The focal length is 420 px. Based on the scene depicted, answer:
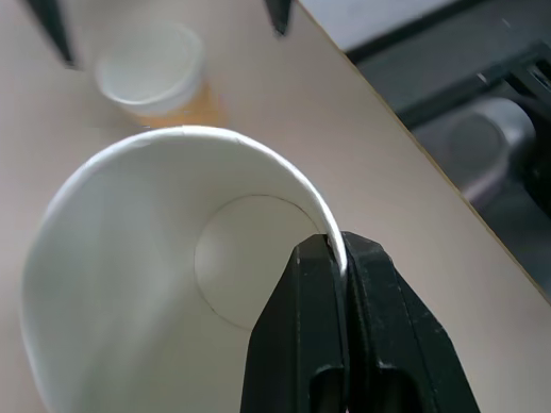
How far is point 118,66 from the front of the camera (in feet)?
0.941

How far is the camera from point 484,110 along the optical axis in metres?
0.433

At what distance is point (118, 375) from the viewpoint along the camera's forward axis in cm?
10.7

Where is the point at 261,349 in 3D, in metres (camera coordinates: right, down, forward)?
(-0.002, 0.021, 0.062)

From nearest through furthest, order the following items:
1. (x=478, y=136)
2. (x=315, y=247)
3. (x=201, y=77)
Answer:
1. (x=315, y=247)
2. (x=201, y=77)
3. (x=478, y=136)

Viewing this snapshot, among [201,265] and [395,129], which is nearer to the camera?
[201,265]

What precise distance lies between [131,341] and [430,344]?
8.8 centimetres

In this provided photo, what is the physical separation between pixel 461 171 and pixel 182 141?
437mm

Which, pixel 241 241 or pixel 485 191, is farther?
pixel 485 191

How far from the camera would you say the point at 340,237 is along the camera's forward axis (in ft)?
0.263

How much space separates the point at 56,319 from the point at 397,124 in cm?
29.0

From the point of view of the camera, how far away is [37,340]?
0.089m

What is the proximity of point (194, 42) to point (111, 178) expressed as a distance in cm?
21.4

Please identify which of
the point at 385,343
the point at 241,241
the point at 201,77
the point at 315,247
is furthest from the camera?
the point at 201,77

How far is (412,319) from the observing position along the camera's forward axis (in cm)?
6.4

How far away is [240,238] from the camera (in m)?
0.149

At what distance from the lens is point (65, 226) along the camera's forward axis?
0.300ft

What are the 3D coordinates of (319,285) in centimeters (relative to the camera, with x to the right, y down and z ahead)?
(0.7, 1.3, 6.9)

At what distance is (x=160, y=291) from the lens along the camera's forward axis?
0.451ft

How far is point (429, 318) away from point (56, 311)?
0.079m

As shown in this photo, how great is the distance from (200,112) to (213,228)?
18.6 cm

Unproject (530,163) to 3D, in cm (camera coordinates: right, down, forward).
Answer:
(27.3, -4.6, 44.1)
